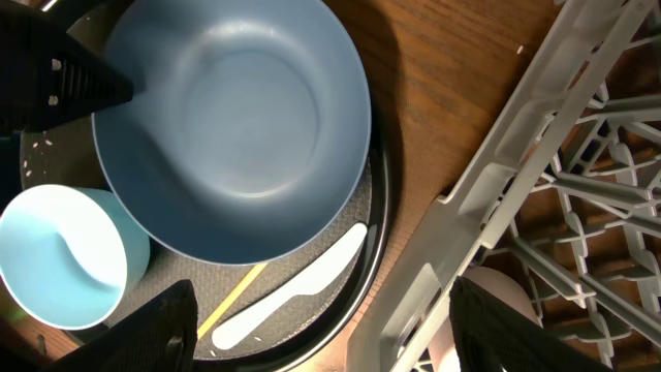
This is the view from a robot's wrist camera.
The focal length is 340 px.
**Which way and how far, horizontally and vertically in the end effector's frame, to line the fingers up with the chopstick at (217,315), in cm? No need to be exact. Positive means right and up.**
[-10, -16]

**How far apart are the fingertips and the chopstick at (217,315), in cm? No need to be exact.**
24

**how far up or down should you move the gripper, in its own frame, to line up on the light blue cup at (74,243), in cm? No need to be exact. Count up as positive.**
-11

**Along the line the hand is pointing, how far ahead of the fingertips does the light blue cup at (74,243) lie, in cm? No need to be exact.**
19

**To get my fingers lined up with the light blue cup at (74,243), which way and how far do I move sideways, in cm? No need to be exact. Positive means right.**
-24

